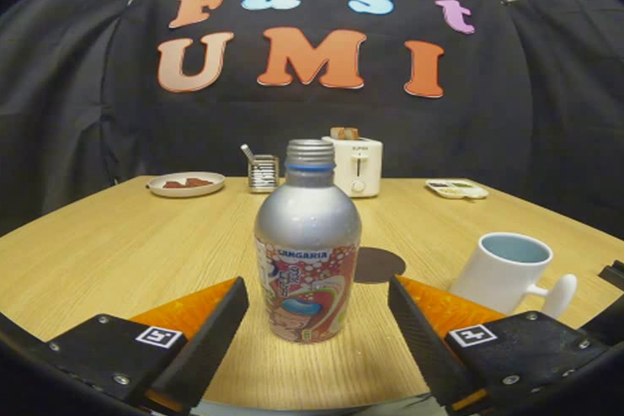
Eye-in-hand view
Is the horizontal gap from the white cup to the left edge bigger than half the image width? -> yes
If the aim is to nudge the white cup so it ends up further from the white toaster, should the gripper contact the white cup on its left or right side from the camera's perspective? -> left
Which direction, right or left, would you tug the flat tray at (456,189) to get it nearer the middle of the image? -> left
